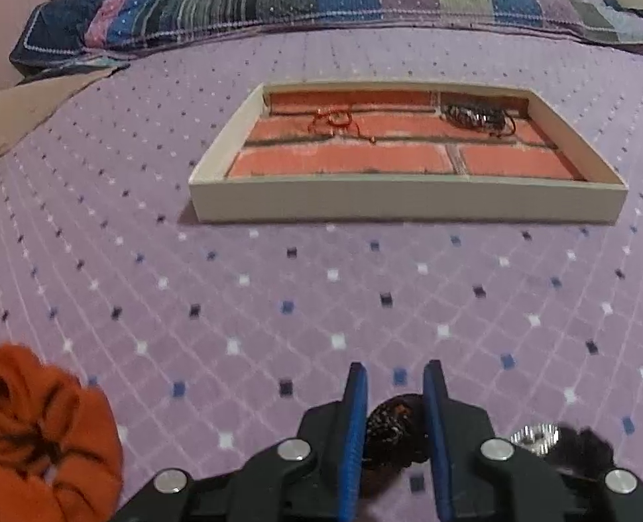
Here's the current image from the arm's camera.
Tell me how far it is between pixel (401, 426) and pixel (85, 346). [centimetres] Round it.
19 centimetres or so.
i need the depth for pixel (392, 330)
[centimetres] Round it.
It's about 21 centimetres away.
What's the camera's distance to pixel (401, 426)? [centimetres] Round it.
Maybe 11 centimetres.
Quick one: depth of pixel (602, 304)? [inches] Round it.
That's 8 inches.
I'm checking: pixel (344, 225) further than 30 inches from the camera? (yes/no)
No.
